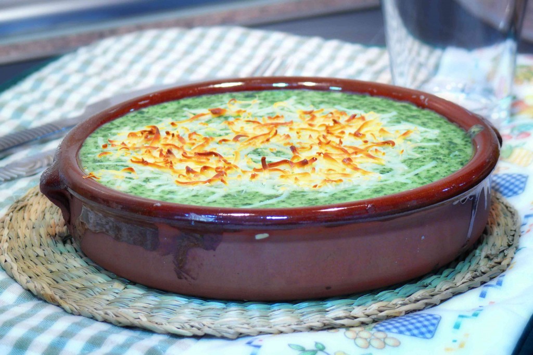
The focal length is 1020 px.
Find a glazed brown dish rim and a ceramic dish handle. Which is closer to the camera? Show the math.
Glazed brown dish rim: pixel (286, 214), depth ~ 35.8 cm
Ceramic dish handle: pixel (56, 189), depth ~ 40.8 cm
Compare the depths: 35.8 < 40.8
Closer to the camera: glazed brown dish rim
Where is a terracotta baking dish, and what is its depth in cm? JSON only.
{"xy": [277, 234], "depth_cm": 36.2}
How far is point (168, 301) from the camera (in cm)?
38.3
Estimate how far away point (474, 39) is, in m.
0.584
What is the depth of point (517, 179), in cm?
48.5
